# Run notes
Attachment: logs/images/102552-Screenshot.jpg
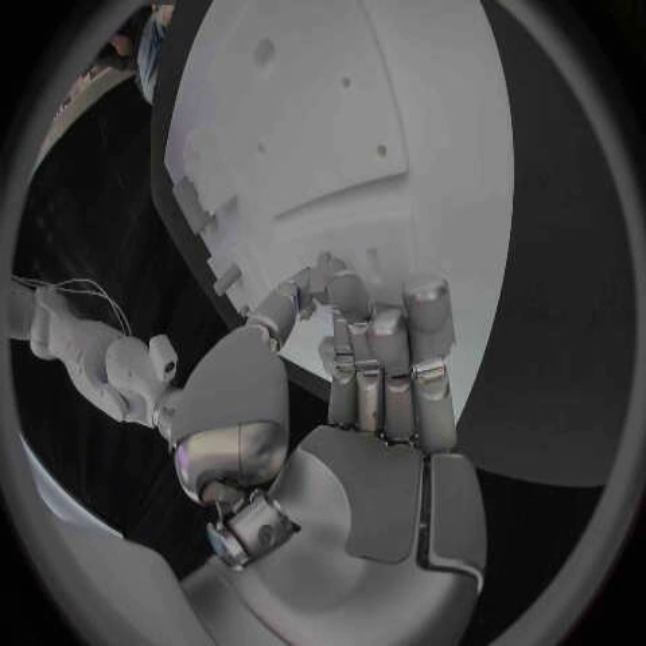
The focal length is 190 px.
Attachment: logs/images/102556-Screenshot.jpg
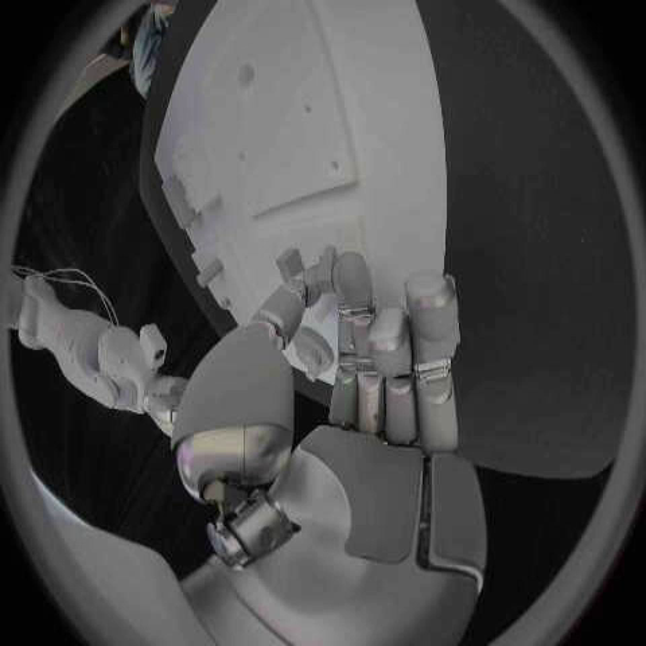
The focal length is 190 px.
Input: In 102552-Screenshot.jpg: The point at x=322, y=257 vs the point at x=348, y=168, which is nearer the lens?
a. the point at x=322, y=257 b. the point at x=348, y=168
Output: b.
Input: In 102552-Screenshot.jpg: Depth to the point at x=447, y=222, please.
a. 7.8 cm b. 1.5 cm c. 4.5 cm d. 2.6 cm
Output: a.
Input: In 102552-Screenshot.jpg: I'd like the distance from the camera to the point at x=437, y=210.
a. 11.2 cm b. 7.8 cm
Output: b.
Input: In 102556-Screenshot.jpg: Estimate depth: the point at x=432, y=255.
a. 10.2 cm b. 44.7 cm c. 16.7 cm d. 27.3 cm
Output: a.
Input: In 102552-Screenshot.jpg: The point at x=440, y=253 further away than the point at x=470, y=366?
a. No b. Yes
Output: a.
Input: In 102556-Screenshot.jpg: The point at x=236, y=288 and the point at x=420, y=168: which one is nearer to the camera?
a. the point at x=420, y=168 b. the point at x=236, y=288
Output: a.
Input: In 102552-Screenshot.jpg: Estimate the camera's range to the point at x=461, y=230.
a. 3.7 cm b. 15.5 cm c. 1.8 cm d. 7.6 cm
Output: d.
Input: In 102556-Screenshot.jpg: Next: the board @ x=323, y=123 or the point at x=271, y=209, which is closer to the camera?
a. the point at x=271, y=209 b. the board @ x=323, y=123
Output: b.
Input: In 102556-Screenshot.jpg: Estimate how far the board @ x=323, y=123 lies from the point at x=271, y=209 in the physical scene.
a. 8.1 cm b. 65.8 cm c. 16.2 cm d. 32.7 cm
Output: a.
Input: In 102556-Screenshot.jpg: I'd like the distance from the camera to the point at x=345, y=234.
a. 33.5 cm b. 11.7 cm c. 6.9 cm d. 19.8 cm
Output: b.
